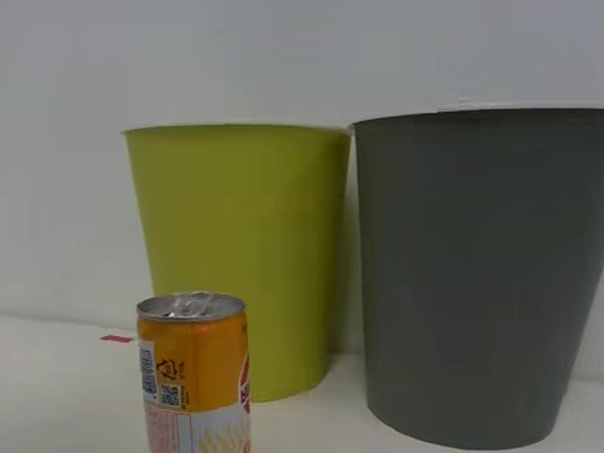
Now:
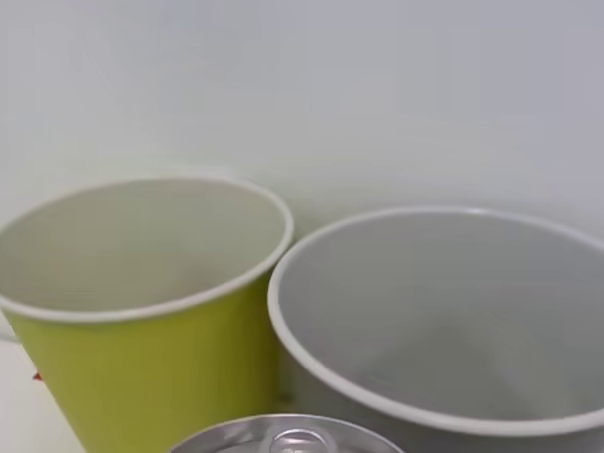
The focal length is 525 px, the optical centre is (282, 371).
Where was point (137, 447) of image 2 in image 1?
[223, 279]
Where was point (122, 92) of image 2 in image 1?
[227, 71]
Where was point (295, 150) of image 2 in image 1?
[353, 101]
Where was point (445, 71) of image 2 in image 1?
[462, 28]
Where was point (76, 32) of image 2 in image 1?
[201, 32]
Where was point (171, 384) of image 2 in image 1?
[266, 200]
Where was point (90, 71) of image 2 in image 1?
[206, 58]
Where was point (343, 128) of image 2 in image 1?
[390, 79]
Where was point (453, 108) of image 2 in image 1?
[469, 55]
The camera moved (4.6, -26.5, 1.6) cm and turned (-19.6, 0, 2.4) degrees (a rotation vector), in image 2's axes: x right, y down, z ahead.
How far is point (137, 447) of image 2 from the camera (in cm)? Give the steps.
In image 1: (223, 279)
Lens distortion: small
Corrected for the turn = (223, 279) rotated by (19.6, 0, -2.4) degrees = (207, 77)
Shift in y = 77 - 447 = -370 px
Pixels from centre = 77 - 371 = -294 px
Depth = (focal length × move down - pixels from centre × move ahead) / shift = (525 × (-26.5) - (-294) × 1.6) / (-370) = (-13912.5 - (-470.4)) / (-370) = -13442.1 / (-370) = 36.3 cm
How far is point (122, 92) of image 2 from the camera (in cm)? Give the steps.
In image 1: (227, 71)
Lens distortion: small
Corrected for the turn = (227, 71) rotated by (19.6, 0, -2.4) degrees = (187, -236)
Shift in y = -236 - 92 = -328 px
Pixels from centre = -236 - 371 = -607 px
Depth = (focal length × move down - pixels from centre × move ahead) / shift = (525 × (-26.5) - (-607) × 1.6) / (-328) = (-13912.5 - (-971.2)) / (-328) = -12941.3 / (-328) = 39.5 cm
